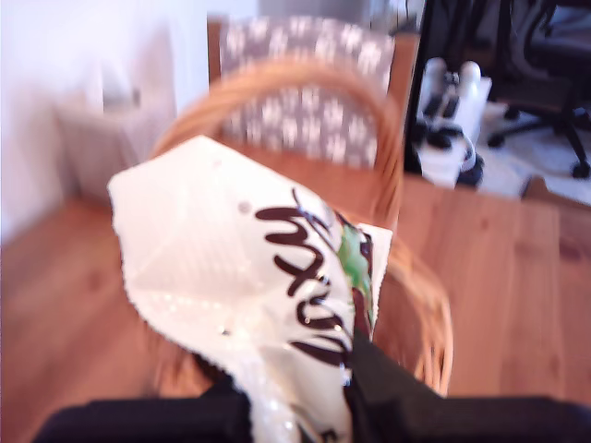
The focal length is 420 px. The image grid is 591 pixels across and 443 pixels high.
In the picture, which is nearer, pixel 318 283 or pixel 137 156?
pixel 318 283

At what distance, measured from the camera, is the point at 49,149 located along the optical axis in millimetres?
541

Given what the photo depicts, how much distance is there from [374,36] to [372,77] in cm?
5.3

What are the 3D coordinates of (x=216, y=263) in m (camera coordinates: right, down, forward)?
(-0.018, 0.008, 0.090)

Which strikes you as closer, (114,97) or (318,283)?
(318,283)

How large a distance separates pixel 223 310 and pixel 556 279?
1.490ft

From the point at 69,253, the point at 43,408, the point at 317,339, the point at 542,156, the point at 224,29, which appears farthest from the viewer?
the point at 542,156

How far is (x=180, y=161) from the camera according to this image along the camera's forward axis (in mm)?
100

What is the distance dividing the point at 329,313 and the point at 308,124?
58.9cm

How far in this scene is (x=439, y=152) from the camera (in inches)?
56.15

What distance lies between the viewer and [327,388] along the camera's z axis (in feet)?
0.267

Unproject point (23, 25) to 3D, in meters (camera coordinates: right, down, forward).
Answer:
(-0.312, -0.225, 0.466)

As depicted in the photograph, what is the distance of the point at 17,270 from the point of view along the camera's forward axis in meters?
0.463

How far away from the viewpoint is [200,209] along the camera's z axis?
93mm

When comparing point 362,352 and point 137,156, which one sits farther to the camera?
point 137,156

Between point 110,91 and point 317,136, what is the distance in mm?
293

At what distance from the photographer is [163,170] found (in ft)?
0.327

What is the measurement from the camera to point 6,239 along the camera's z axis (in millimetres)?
507

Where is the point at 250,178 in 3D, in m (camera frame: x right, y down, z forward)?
(-0.012, -0.011, 0.096)

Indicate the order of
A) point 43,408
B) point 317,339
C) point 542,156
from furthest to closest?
point 542,156 → point 43,408 → point 317,339

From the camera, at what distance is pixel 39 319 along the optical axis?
0.409 m

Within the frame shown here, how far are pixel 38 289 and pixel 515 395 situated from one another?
0.466 m

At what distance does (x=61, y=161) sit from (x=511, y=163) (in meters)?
2.449
